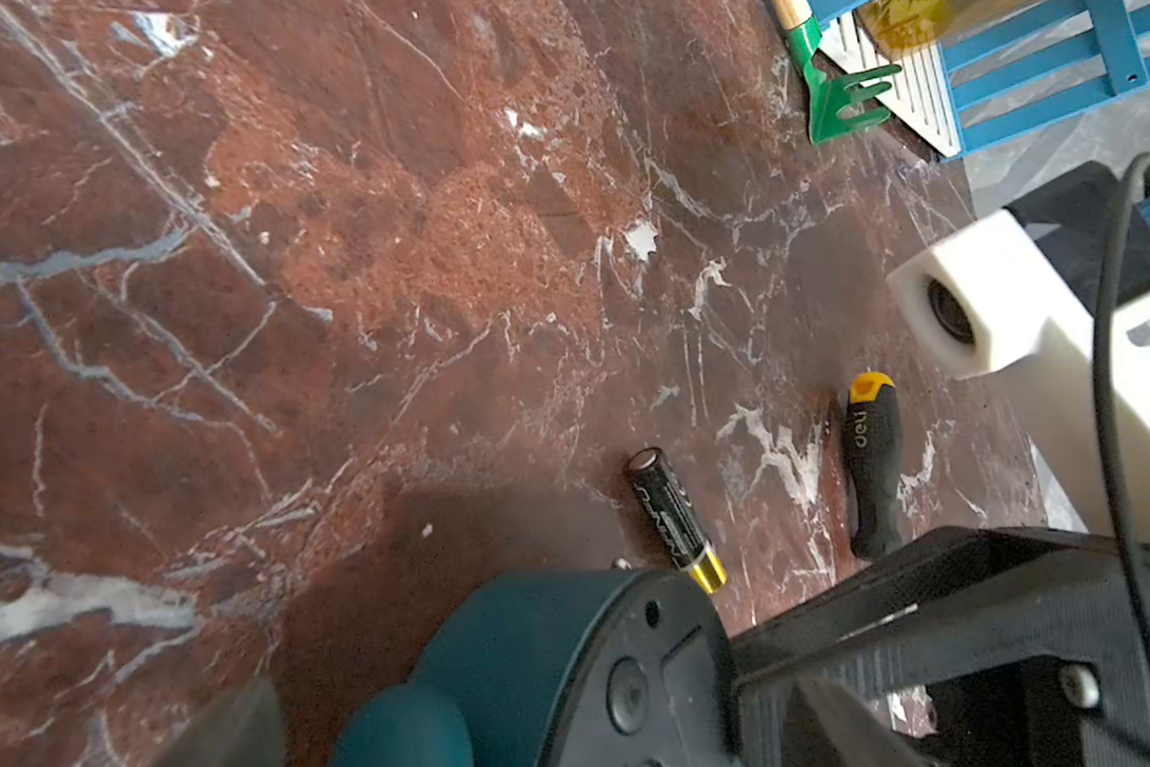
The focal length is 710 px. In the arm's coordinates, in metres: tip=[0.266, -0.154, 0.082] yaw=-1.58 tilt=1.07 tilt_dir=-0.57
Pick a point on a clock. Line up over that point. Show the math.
Clock: pixel (508, 664)
Going straight down, the gripper lands at: (279, 687)
Gap right in the picture: about 0.027 m
Gap up in the picture: about 0.003 m
Picture right, in the arm's axes = (cos(yaw), sin(yaw)) = (cos(-1.58), sin(-1.58)) = (-0.009, -1.000)
Picture up, in the arm's axes = (-sin(yaw), cos(yaw)) = (1.000, -0.009)
Move = gap right * picture right + gap up * picture up = 0.027 * (-0.009, -1.000) + 0.003 * (1.000, -0.009) = (0.003, -0.027) m
New position = tip + move = (0.266, -0.154) + (0.003, -0.027) = (0.269, -0.181) m
Distance to move = sqrt(0.003^2 + (-0.027)^2) = 0.027 m
Lined up before moving (within 0.02 m)? 0.027 >= 0.02, so no
